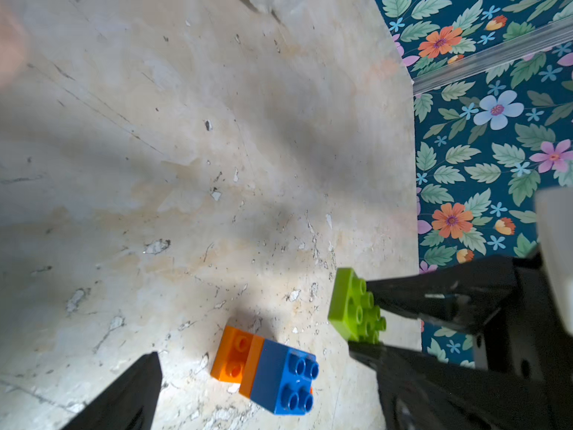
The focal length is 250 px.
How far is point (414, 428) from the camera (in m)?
0.076
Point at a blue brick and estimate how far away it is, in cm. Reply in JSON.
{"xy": [286, 372], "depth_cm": 13.8}
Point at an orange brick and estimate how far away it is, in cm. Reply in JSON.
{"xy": [229, 363], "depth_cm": 16.6}
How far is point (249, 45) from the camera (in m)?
0.210
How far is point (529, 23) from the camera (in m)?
0.542
